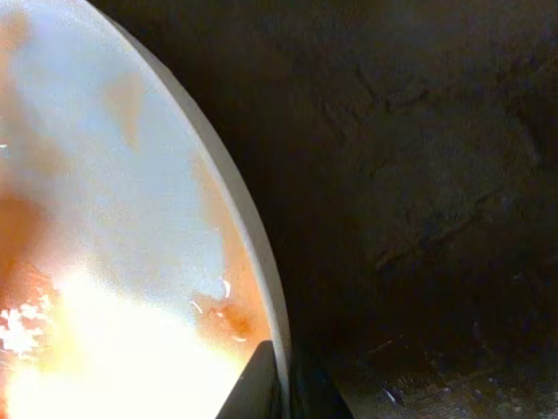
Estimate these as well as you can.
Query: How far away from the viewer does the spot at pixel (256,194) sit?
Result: Approximately 10 cm
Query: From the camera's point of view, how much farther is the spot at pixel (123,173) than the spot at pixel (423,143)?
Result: Approximately 3 cm
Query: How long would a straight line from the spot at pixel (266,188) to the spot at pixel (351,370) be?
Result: Approximately 5 cm
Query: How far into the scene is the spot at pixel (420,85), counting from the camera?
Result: Approximately 8 cm
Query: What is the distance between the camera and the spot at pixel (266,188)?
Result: Approximately 10 cm
